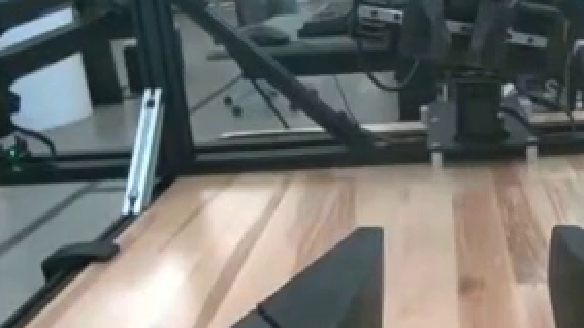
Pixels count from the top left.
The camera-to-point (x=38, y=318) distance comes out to 54.4 cm.
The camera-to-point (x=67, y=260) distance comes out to 63.0 cm.
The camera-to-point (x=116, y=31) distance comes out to 86.2 cm.
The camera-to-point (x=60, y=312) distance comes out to 54.9 cm.
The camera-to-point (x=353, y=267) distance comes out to 8.8 cm.
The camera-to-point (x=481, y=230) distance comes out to 57.5 cm.
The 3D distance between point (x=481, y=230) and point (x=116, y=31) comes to 52.5 cm.
